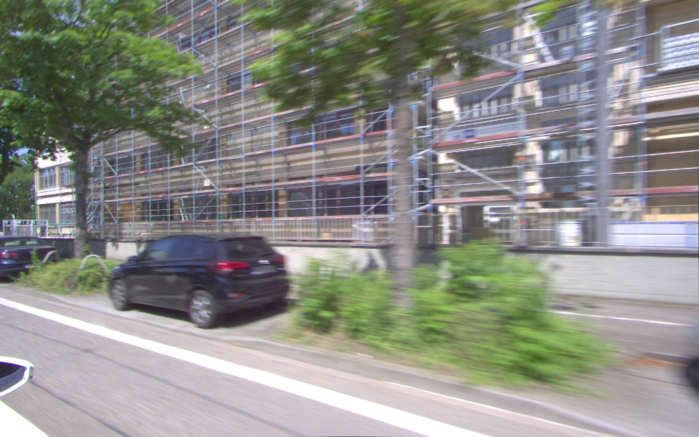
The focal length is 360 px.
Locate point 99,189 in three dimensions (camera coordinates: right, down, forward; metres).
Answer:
(-25.72, -3.54, 36.68)

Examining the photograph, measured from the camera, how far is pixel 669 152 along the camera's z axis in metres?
10.8

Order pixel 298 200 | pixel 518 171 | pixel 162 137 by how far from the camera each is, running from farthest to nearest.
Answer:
pixel 298 200 > pixel 518 171 > pixel 162 137

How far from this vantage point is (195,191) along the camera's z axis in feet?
84.0

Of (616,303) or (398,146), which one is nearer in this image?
(398,146)

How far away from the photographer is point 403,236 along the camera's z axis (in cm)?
470

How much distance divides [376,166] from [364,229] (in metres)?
3.40

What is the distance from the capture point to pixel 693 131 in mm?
10593

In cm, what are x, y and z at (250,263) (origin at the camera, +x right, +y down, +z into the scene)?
(-166, 61, 597)

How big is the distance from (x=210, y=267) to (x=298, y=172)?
1727cm

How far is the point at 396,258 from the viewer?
187 inches

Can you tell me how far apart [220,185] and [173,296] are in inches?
837

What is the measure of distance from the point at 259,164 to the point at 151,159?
10739mm

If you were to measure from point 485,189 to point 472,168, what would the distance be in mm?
997

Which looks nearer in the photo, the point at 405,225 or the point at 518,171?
the point at 405,225

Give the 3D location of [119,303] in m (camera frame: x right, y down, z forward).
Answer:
(-4.48, 1.46, 6.95)

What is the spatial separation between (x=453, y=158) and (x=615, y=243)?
6.84 m

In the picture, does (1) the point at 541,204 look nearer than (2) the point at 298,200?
Yes

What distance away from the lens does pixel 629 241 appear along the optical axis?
802 centimetres

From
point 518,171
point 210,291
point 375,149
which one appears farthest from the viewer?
point 375,149

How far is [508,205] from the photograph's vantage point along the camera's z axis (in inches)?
514

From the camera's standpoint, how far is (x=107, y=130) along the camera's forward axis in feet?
32.8

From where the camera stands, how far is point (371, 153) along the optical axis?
1951cm
